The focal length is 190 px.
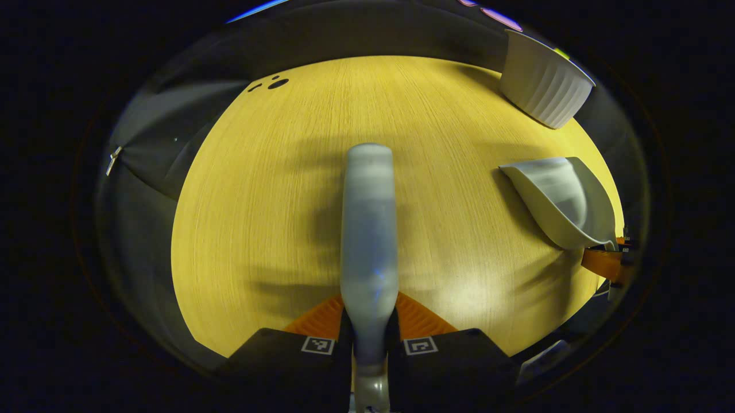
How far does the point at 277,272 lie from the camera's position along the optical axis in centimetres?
16.2

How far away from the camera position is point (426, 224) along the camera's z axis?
0.169 meters

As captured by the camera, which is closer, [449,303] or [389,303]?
[389,303]

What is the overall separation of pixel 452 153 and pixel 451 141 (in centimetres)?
2.4

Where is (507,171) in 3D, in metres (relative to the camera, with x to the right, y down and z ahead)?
(0.174, -0.055, 0.174)

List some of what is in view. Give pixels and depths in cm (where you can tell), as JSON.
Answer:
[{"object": "dustpan", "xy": [560, 201]}, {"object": "yellow wood counter", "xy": [258, 218], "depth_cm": 18.1}, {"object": "broom", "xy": [369, 230], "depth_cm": 11.6}]

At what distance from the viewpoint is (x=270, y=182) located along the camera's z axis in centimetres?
19.6

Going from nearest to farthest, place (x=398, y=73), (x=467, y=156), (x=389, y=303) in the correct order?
(x=389, y=303) < (x=467, y=156) < (x=398, y=73)

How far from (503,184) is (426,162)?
105 millimetres

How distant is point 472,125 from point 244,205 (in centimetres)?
33.5

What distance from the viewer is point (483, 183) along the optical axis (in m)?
0.180

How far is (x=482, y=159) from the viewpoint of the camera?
7.54 inches

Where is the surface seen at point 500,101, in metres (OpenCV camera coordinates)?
(0.287, -0.265, 0.244)

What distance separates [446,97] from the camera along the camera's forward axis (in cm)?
24.1

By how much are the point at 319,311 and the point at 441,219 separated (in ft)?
0.460

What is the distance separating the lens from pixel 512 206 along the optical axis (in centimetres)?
16.8

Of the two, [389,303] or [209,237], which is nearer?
[389,303]

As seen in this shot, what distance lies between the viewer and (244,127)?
248mm
